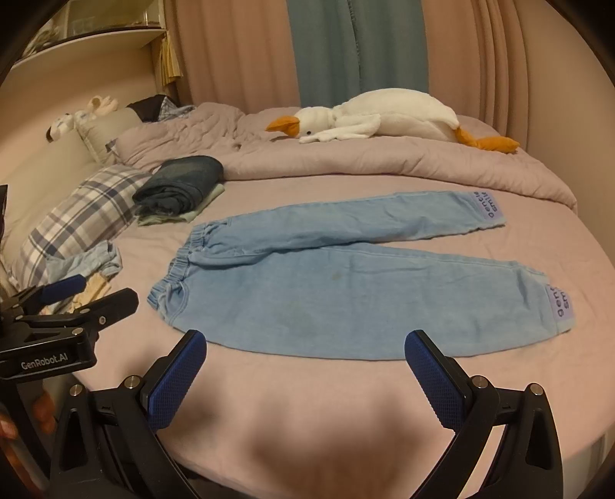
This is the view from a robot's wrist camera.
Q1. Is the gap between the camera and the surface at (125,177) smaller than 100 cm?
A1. Yes.

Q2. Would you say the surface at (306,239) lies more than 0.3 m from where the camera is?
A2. Yes.

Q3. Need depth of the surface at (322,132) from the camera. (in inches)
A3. Around 27.0 in.

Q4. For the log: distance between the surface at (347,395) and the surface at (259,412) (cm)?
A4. Around 9.2 cm.

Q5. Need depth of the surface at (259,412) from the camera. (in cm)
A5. Around 20.5 cm.

